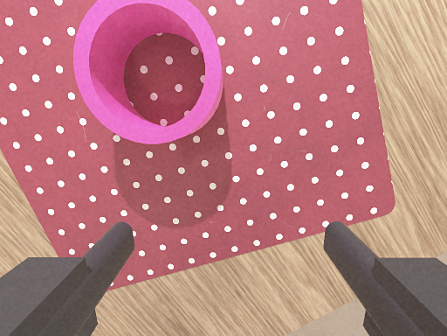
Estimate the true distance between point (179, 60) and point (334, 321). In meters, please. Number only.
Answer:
0.548
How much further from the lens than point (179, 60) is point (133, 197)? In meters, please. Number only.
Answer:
0.028
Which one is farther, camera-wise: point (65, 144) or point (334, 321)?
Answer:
point (334, 321)
